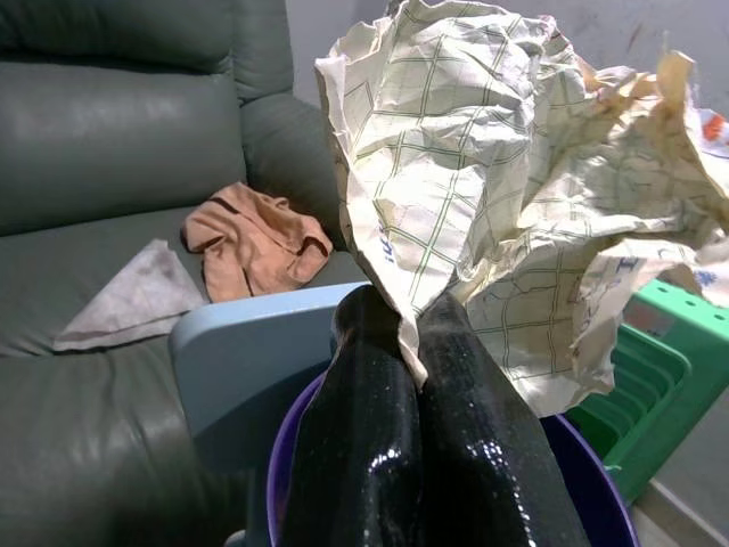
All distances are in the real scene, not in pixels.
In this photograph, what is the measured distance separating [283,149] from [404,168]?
84.4cm

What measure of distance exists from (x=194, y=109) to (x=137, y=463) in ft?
2.124

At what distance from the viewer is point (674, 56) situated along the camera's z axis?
0.413ft

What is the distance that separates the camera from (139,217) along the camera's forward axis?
825 millimetres

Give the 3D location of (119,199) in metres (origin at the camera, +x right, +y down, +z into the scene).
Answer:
(-0.444, -0.135, 0.807)

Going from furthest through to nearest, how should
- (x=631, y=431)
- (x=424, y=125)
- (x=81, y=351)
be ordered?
(x=631, y=431), (x=81, y=351), (x=424, y=125)

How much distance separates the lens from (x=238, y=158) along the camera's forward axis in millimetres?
926

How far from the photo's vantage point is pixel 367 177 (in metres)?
0.105

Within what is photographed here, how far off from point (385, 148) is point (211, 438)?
0.380 m

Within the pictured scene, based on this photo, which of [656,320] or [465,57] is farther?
[656,320]

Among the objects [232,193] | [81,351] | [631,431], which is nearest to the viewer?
[81,351]

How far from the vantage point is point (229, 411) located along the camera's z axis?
403 millimetres

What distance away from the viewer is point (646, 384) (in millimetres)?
681

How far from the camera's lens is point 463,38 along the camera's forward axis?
119 mm

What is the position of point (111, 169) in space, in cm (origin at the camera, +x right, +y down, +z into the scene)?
(-44.9, -18.6, 79.1)

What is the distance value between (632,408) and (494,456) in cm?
78.0

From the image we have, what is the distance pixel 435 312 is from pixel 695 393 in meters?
0.743

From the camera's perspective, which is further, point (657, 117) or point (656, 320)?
point (656, 320)

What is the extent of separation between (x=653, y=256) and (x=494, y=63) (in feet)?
0.206

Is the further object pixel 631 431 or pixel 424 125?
pixel 631 431

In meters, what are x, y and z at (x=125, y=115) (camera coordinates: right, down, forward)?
(-0.430, -0.283, 0.802)

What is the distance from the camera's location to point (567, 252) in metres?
0.116

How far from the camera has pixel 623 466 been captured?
0.732 metres
